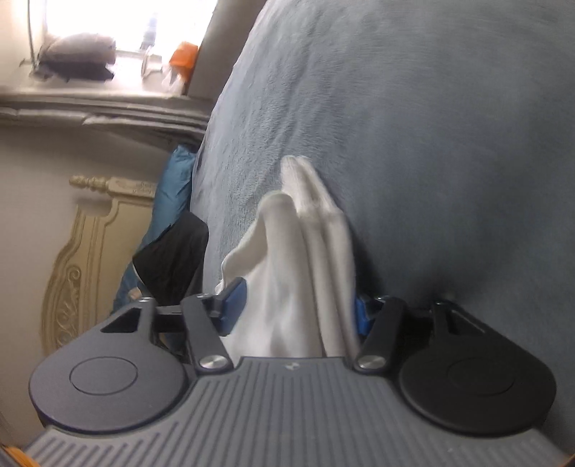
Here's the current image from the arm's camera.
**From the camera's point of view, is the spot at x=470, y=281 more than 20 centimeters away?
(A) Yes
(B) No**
B

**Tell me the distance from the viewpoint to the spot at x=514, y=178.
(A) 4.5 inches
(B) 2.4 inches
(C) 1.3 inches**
B

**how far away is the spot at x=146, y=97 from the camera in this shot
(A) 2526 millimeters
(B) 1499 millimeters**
B

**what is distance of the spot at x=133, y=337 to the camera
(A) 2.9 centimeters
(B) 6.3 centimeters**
B

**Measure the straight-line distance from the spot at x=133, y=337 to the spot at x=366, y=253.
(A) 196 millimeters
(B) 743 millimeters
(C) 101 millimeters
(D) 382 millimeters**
C

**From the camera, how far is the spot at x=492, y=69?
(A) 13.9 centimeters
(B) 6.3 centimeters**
B

